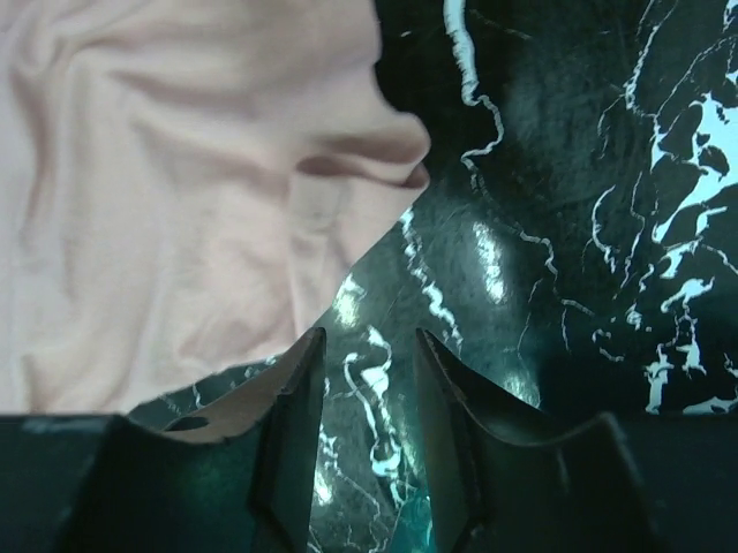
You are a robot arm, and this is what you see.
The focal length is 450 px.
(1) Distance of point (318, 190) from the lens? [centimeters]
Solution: 20.0
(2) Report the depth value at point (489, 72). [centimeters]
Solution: 16.9
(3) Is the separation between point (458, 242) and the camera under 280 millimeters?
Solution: yep
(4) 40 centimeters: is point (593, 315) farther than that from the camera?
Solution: nope
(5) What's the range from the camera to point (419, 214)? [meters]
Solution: 0.202
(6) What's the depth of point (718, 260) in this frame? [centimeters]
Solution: 19.4
